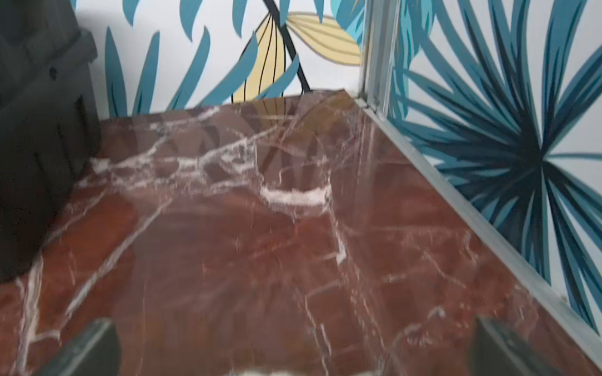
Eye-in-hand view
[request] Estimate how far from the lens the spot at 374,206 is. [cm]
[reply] Measured from the camera, the spot at 374,206 is 34 cm away.
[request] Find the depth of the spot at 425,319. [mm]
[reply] From where the picture was taken, the spot at 425,319 is about 261 mm away.
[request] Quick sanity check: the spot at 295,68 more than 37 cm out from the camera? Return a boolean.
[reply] True
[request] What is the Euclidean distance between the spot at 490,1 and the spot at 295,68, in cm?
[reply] Taking depth into account, the spot at 490,1 and the spot at 295,68 are 26 cm apart.
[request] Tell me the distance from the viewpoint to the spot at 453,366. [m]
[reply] The spot at 453,366 lies at roughly 0.24 m from the camera.
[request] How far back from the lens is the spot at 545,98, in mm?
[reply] Looking through the camera, the spot at 545,98 is about 299 mm away.
